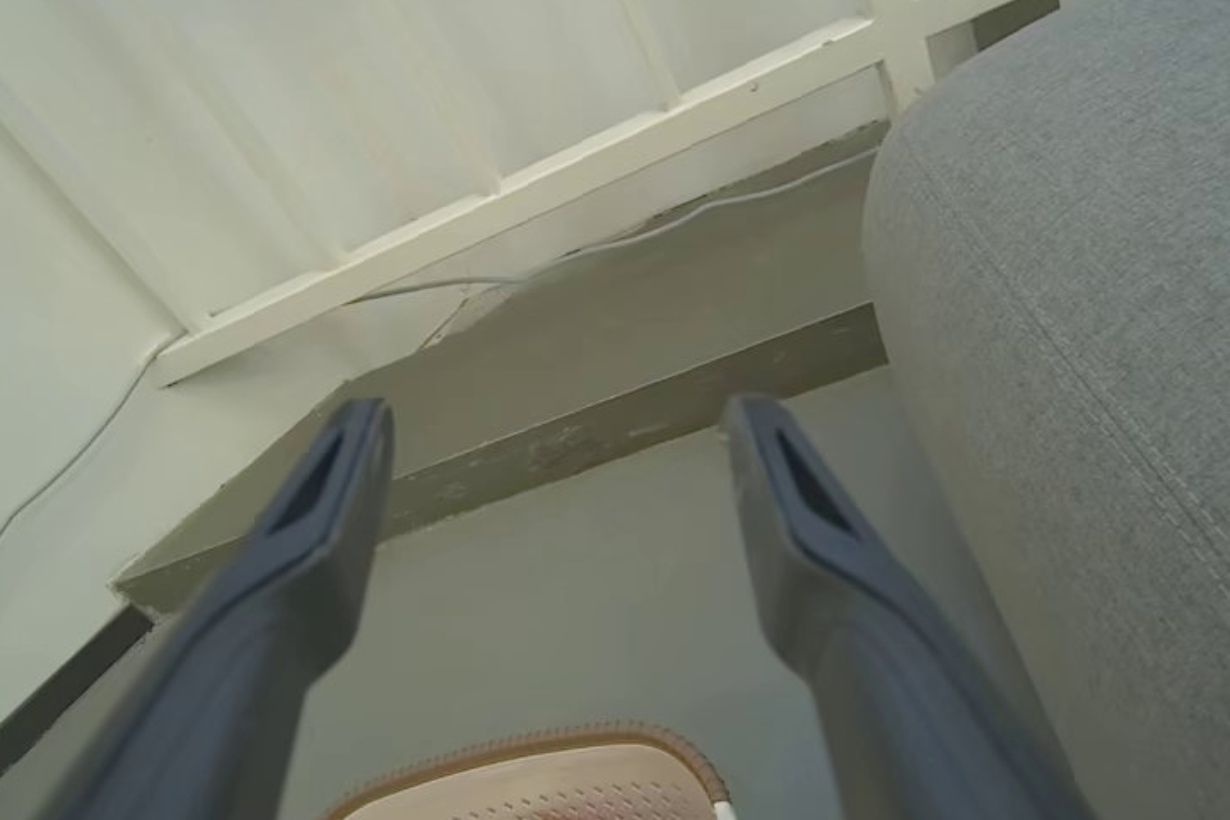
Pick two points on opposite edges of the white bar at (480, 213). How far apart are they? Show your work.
Physical size ~ 82.6 cm
Opposite edges: (158, 359), (877, 34)
Apparent size = sqrt((877 - 158)**2 + (359 - 34)**2) = 789 px
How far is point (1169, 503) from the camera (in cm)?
23.7
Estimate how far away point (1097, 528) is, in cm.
26.1
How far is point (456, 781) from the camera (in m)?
0.506
